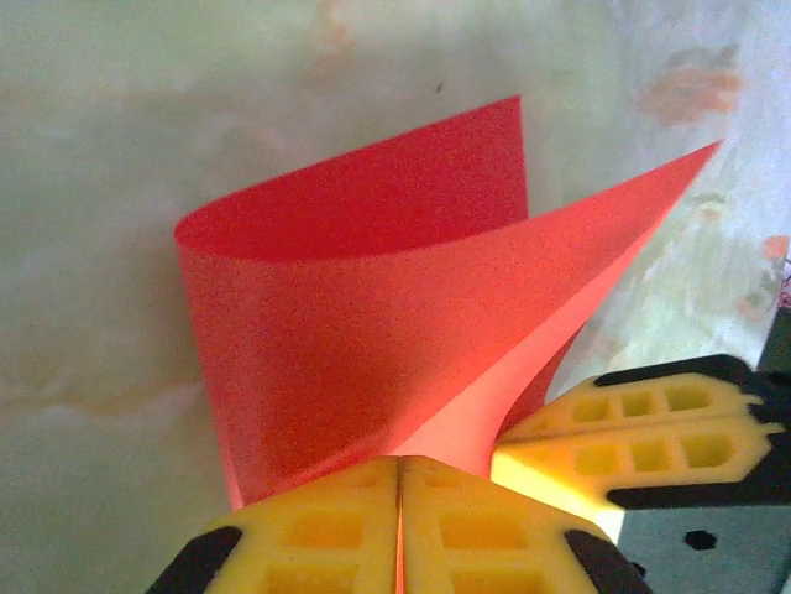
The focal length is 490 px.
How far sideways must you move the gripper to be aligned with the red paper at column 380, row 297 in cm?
0.4 cm left
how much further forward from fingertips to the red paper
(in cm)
1.1 cm
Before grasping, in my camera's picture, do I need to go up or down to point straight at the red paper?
up
